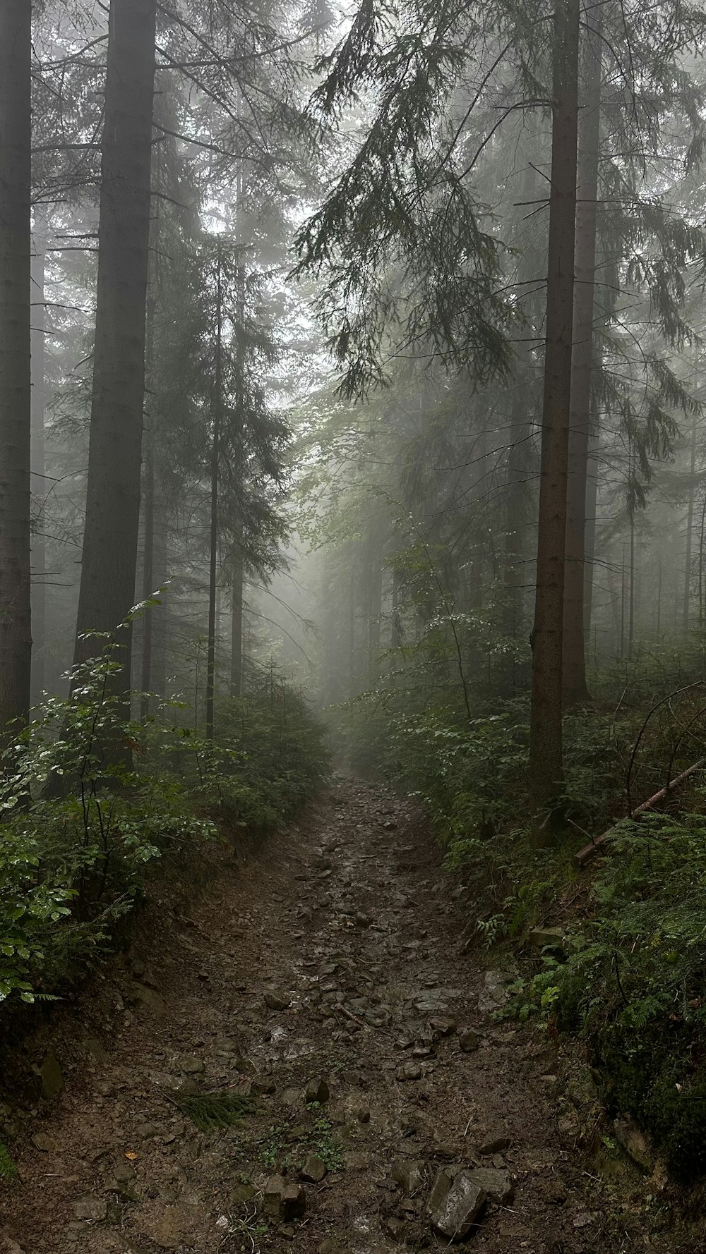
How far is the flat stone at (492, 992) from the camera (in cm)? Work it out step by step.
Edges: (495, 970), (489, 1013)
Physical size ≈ 30.3 cm
Size in pixels = √((495 − 489)² + (1013 − 970)²) = 43 px
Focal length ≈ 650 px
Depth = focal length × physical size / size in pixels = 650 × 30.3 / 43 = 458.0 cm
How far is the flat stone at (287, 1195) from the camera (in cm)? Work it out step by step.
Edges: (280, 1175), (280, 1221)
Physical size ≈ 20.6 cm
Size in pixels = 1221 − 1175 = 46 px
Depth = focal length × physical size / size in pixels = 650 × 20.6 / 46 = 291.1 cm
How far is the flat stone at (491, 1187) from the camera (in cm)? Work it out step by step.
Edges: (473, 1169), (511, 1203)
Physical size ≈ 22.9 cm
Size in pixels = √((511 − 473)² + (1203 − 1169)²) = 51 px
Depth = focal length × physical size / size in pixels = 650 × 22.9 / 51 = 291.9 cm
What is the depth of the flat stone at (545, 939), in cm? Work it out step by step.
Edges: (528, 938), (564, 940)
Physical size ≈ 24.2 cm
Size in pixels = √((564 − 528)² + (940 − 938)²) = 36 px
Depth = focal length × physical size / size in pixels = 650 × 24.2 / 36 = 436.9 cm
